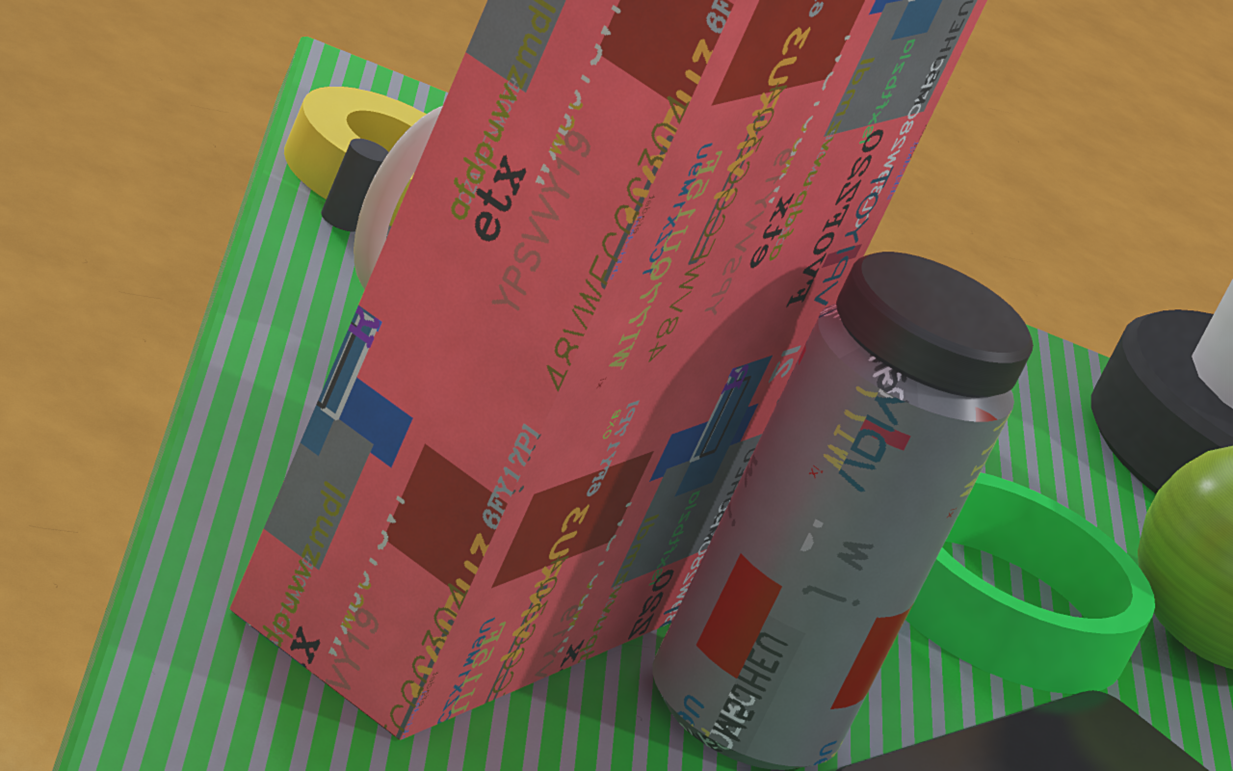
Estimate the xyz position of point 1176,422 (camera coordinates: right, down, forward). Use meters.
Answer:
(0.200, 0.013, 1.439)

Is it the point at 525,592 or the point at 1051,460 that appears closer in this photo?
the point at 525,592

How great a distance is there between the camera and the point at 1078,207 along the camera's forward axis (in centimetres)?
359.0

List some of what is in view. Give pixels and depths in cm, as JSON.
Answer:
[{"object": "jar", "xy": [842, 511], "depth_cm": 112.4}]

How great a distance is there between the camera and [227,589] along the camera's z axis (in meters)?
1.136

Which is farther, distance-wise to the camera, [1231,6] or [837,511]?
[1231,6]

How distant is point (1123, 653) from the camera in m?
1.294

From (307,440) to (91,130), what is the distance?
184.9 centimetres

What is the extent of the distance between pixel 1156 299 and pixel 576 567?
2.389 meters

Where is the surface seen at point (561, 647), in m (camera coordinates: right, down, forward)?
(-0.016, 0.075, 1.159)

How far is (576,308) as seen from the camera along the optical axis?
3.433 feet

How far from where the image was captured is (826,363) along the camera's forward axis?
1.120 m

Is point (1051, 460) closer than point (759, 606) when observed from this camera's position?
No

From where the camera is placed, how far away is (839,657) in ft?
3.761

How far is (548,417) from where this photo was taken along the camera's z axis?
1058 millimetres

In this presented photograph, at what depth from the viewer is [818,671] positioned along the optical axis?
3.762ft

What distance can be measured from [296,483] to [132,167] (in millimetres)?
1812

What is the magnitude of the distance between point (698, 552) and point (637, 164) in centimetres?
20.7
